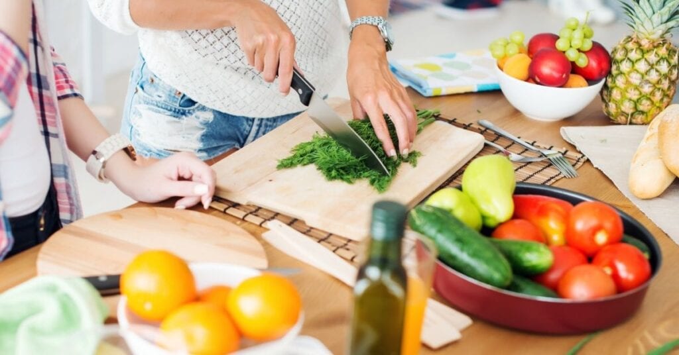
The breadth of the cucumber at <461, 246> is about 0.05 m.
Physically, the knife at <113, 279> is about 0.24 m in length.
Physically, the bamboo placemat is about 0.50 m in length.
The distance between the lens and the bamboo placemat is 1.48 m.
